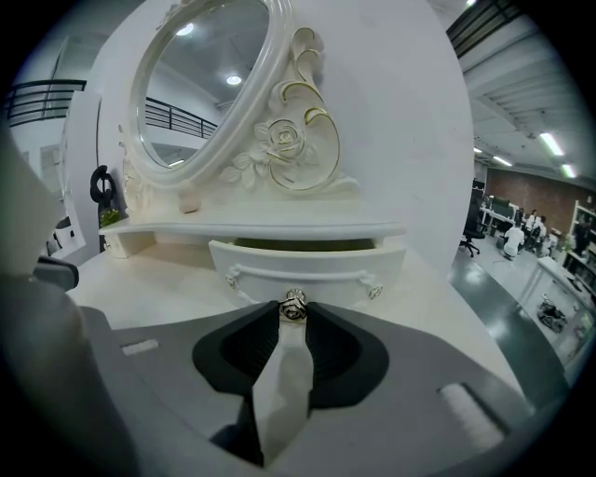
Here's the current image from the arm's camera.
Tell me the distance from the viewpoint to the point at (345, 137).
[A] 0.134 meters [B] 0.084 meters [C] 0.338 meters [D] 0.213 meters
[D] 0.213 meters
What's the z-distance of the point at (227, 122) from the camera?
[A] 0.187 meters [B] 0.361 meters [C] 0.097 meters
[A] 0.187 meters
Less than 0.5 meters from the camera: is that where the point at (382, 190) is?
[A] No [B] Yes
[B] Yes
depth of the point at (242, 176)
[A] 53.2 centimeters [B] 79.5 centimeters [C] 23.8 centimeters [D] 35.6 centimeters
[C] 23.8 centimeters
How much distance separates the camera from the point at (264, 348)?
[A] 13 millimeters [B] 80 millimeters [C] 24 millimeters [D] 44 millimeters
[B] 80 millimeters
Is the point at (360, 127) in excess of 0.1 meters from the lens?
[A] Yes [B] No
[A] Yes
